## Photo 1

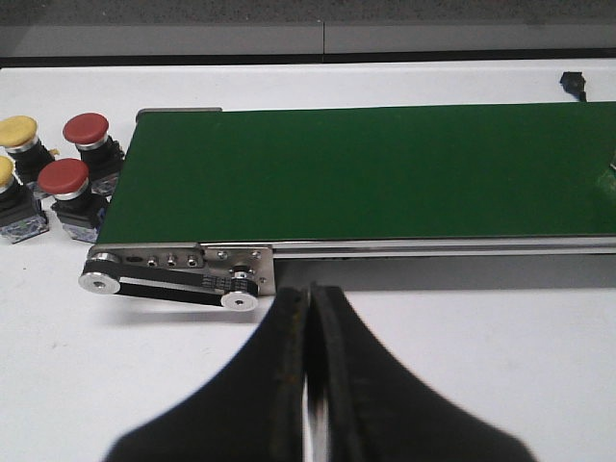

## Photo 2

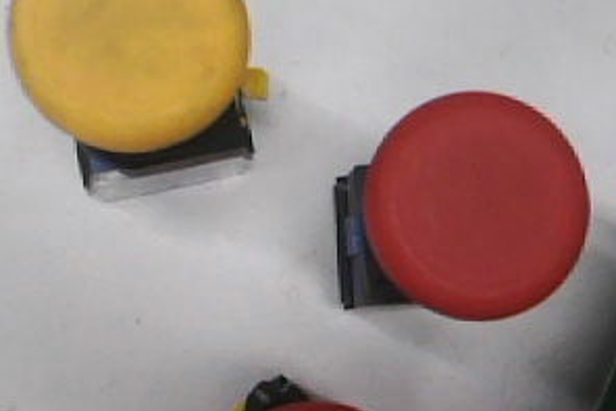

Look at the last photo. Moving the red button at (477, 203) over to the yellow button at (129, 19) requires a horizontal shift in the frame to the left.
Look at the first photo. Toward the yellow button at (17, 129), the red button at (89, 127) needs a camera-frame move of 62 mm left, 2 mm down and 1 mm back.
